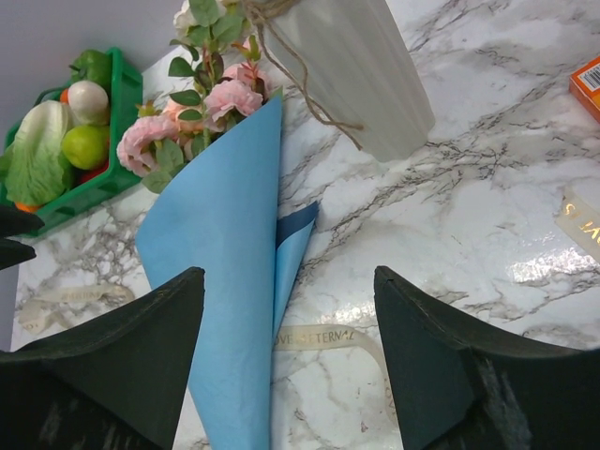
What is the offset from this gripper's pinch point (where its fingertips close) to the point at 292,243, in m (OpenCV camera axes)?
(-0.004, -0.003, 0.241)

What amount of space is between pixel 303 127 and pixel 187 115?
153mm

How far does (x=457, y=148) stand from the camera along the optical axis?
35.0 cm

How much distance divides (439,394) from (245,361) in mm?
314

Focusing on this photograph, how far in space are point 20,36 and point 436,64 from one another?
2.062ft

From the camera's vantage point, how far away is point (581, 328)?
10.73 inches

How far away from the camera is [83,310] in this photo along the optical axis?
0.598m

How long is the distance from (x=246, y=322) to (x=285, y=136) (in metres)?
0.232

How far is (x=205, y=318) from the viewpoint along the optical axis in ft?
1.216

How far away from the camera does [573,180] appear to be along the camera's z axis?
0.296 metres

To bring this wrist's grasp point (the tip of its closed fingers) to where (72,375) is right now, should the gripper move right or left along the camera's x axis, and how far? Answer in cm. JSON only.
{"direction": "left", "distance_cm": 3.5}

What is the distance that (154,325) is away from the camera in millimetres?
99

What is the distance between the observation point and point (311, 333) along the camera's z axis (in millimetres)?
383

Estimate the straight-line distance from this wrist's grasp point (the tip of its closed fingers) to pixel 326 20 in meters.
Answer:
0.152

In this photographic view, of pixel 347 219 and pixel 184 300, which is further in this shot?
pixel 347 219

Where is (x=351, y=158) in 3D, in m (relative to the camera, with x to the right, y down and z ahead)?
(0.053, -0.075, 0.406)

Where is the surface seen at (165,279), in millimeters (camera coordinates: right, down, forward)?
(-144, 55, 385)

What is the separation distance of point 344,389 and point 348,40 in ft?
0.984

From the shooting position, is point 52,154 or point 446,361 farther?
point 52,154

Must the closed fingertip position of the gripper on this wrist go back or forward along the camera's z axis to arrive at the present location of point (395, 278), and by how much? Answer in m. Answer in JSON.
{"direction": "back", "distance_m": 0.024}

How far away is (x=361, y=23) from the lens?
0.733 ft

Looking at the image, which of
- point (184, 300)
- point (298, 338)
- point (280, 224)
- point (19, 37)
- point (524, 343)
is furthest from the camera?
point (19, 37)

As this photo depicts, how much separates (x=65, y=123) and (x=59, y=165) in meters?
0.071

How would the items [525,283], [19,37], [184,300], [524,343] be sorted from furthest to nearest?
[19,37] → [525,283] → [184,300] → [524,343]

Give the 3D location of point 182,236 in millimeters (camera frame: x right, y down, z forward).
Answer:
(-121, 10, 370)

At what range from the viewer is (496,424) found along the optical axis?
0.060 metres

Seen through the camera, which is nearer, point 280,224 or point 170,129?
point 280,224
